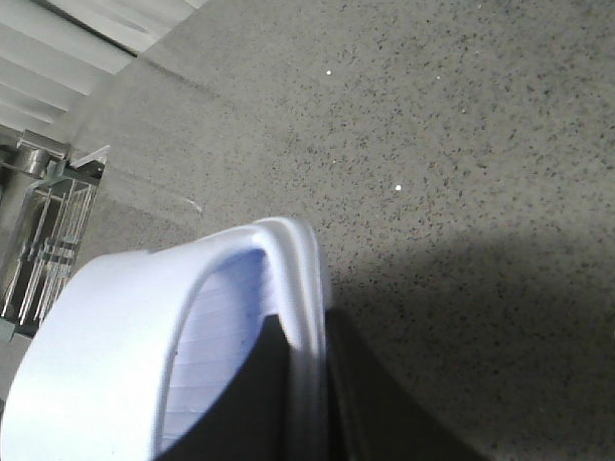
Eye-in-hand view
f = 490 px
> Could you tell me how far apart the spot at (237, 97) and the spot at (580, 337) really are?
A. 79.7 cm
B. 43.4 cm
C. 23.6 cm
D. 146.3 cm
B
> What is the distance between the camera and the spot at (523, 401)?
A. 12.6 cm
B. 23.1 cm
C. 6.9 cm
B
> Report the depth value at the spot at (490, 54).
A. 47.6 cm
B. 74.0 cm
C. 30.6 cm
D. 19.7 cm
C
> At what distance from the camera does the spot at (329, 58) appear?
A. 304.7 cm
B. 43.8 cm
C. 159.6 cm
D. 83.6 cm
B
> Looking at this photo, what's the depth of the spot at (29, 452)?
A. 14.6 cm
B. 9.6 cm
A
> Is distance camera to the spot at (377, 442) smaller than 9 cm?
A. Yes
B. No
A
